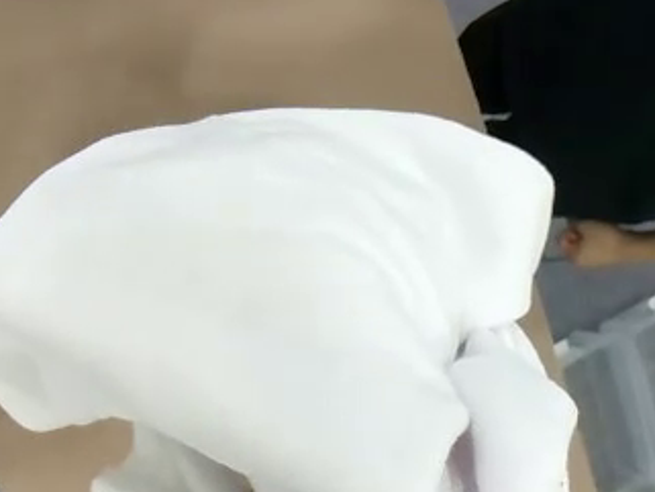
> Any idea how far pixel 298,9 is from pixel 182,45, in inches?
~4.6 inches
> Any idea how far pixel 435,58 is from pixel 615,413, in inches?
~55.9 inches
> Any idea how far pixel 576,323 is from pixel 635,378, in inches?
~8.4 inches
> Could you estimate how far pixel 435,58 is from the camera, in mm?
~742 millimeters
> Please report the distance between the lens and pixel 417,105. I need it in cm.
~74.0 centimeters
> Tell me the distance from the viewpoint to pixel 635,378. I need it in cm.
~176.3 centimeters
